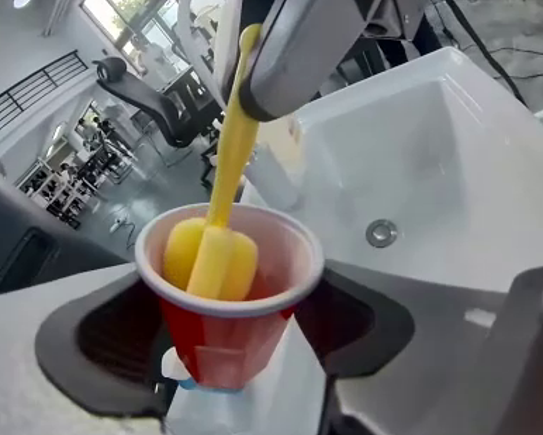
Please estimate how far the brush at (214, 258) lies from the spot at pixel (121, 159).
My estimate is 481.6 centimetres.
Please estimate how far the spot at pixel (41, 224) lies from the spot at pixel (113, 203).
My estimate is 316.4 centimetres.
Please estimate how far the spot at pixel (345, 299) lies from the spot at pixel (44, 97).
My estimate is 638.6 centimetres.
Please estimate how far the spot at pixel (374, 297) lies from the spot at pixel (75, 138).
My estimate is 636.6 centimetres.
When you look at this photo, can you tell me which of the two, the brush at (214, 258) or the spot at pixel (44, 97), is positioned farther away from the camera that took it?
The spot at pixel (44, 97) is the more distant one.
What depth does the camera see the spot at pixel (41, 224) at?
Roughly 24.1 centimetres from the viewpoint.
